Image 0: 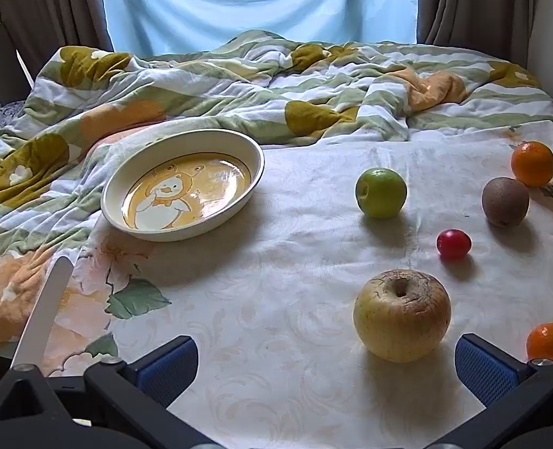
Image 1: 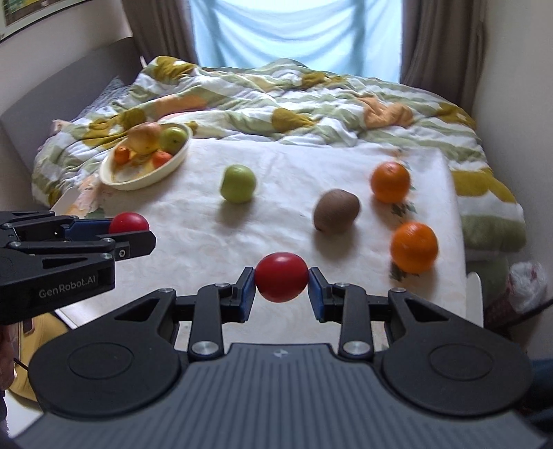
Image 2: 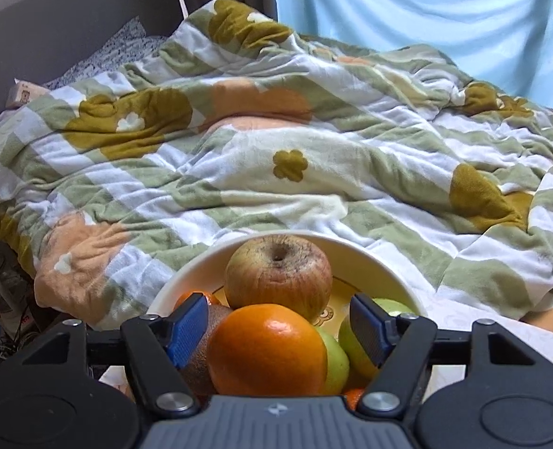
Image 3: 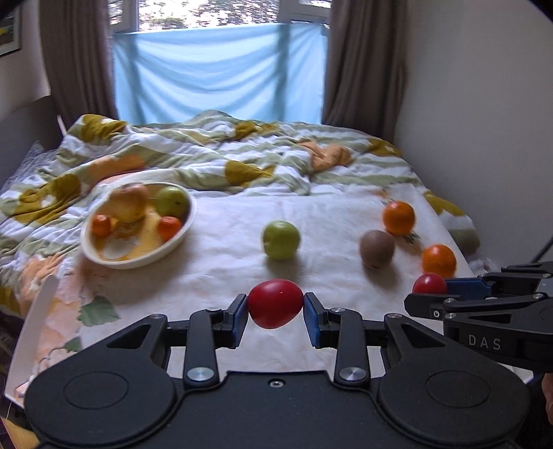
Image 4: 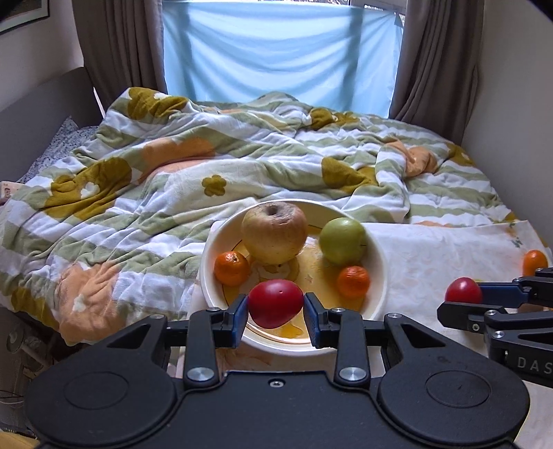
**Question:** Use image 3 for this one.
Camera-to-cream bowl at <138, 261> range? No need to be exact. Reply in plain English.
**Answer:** I'd say 29 cm.

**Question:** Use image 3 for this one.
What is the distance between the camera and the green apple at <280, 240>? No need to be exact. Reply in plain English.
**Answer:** Estimated at 32 cm.

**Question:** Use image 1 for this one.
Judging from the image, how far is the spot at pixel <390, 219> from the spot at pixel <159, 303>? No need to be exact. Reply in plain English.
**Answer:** About 30 cm, straight-line.

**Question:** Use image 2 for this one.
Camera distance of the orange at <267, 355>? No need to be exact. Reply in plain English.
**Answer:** It's 12 cm away.

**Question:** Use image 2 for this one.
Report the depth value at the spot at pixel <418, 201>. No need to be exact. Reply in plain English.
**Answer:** Around 58 cm.

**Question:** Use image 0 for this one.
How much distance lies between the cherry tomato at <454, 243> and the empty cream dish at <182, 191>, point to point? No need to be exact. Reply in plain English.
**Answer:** They're about 31 cm apart.

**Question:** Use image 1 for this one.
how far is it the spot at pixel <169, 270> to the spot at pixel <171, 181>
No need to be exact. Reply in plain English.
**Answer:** 17 cm

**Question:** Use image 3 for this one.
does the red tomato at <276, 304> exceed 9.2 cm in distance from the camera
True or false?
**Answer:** true

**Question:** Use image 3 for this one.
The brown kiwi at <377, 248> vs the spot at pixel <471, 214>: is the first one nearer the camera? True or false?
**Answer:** true

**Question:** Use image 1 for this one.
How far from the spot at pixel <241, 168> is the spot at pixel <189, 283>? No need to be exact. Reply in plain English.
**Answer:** Estimated: 16 cm.

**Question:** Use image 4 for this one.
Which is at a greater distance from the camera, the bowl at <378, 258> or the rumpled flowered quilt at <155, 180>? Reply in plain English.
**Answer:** The rumpled flowered quilt is further.

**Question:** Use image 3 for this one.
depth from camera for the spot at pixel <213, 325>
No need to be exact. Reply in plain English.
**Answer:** About 10 cm.

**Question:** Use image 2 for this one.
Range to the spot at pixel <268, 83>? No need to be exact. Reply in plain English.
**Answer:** About 73 cm from the camera.

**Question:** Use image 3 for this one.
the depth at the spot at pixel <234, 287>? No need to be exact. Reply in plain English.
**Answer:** Roughly 31 cm from the viewpoint.

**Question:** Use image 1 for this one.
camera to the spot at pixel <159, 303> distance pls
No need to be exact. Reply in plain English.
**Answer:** 8 cm or so.

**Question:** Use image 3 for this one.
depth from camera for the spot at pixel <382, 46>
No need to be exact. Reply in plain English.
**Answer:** The camera is 102 cm from the spot at pixel <382, 46>.

